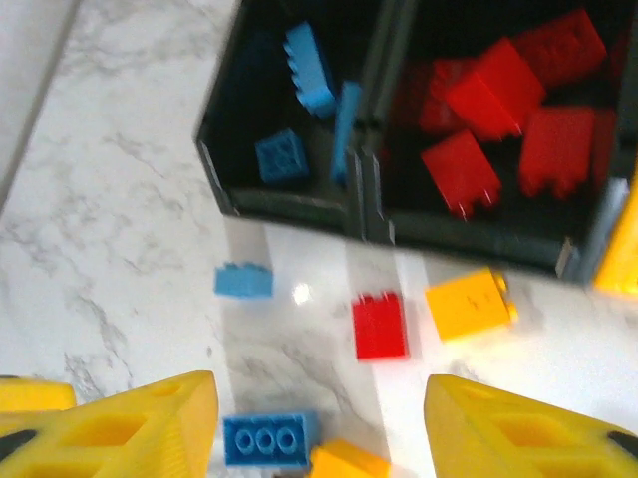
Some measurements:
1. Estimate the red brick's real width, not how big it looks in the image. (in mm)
33
